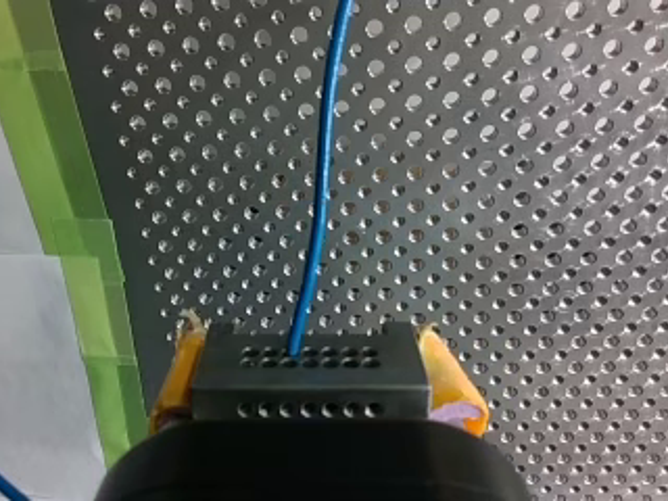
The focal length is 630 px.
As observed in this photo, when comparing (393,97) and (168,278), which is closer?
(393,97)

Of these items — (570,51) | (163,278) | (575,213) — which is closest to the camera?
(570,51)

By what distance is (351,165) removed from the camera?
0.37 metres

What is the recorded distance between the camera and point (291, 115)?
358mm

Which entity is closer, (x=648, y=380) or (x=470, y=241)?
(x=470, y=241)

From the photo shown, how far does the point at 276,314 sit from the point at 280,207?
7.6cm

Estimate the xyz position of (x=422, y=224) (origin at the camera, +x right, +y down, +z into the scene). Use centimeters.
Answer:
(5.3, -1.6, 38.3)

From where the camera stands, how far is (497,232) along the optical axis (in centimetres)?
38.3

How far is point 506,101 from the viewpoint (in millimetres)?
348

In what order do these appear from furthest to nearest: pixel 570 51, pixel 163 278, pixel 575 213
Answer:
pixel 163 278
pixel 575 213
pixel 570 51

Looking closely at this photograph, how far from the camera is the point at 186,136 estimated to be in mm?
370

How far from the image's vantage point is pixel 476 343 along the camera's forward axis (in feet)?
1.39

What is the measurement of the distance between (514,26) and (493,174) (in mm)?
79

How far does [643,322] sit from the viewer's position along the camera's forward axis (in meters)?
0.40

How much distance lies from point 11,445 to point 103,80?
32.4cm

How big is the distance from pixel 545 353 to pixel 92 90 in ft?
1.07

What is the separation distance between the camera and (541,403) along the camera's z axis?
43.7cm

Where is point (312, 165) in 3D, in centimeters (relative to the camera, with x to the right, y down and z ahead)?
(-1.3, -5.0, 37.1)

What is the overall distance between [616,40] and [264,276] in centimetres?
23.7

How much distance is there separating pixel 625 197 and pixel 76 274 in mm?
344

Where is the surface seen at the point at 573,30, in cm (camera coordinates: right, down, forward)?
(12.1, -11.2, 33.1)

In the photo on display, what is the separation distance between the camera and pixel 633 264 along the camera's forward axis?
386mm

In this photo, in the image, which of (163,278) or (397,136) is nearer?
(397,136)
